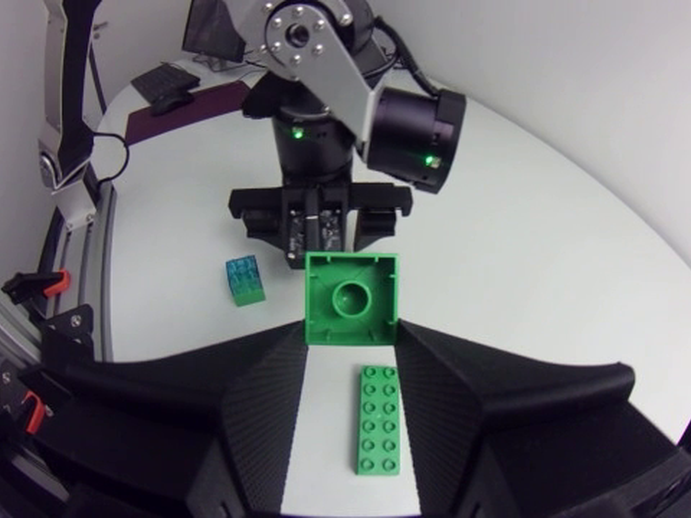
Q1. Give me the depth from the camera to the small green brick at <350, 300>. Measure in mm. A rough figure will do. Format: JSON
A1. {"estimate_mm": 111}

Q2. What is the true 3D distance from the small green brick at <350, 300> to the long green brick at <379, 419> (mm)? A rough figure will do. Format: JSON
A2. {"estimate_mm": 169}

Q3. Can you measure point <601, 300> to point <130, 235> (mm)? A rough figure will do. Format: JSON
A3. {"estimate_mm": 646}

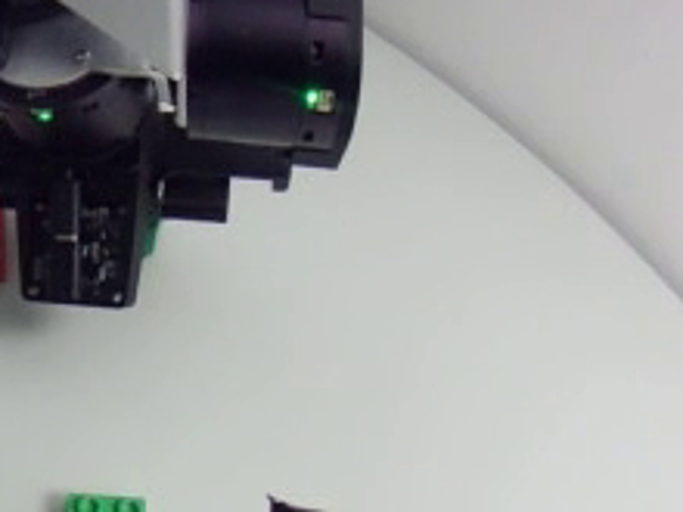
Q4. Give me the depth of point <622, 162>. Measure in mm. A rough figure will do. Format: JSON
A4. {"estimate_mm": 719}

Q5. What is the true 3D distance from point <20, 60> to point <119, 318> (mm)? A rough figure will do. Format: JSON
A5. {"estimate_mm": 182}

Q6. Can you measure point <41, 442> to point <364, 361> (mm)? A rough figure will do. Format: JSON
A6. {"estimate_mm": 191}

